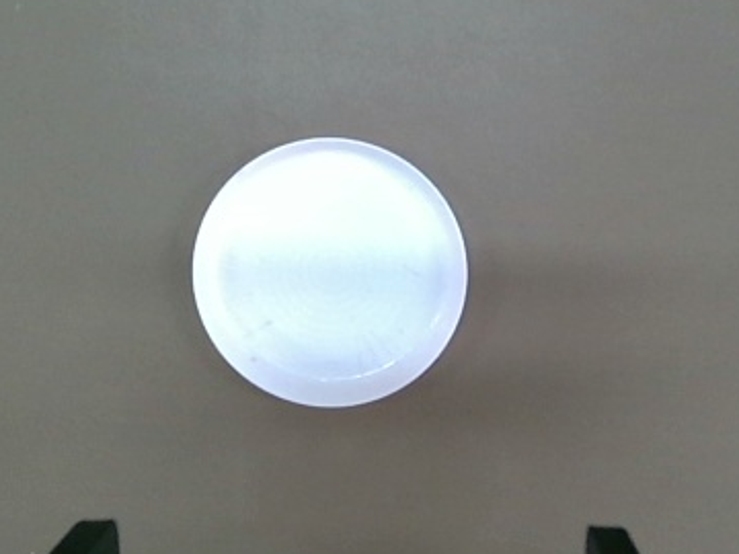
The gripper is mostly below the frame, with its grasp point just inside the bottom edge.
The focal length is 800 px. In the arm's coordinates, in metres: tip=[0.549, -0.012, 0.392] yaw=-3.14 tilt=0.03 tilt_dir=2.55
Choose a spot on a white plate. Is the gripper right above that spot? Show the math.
White plate: pixel (331, 251)
Spot straight below the gripper: (375, 265)
Error right in the picture ≈ -0.031 m
Error up in the picture ≈ 0.010 m
Picture right, in the arm's axes = (cos(yaw), sin(yaw)) = (cos(-3.14), sin(-3.14)) = (-1.000, -0.002)
Picture up, in the arm's axes = (-sin(yaw), cos(yaw)) = (0.002, -1.000)
Move = error right × picture right + error up × picture up = -0.031 × (-1.000, -0.002) + 0.010 × (0.002, -1.000) = (0.031, -0.010) m
Target = tip + move = (0.549, -0.012) + (0.031, -0.010) = (0.580, -0.022) m
Distance to move = √(0.031² + (-0.010)²) = 0.033 m
Lined up (within 0.02 m)? 0.033 ≥ 0.02, so no
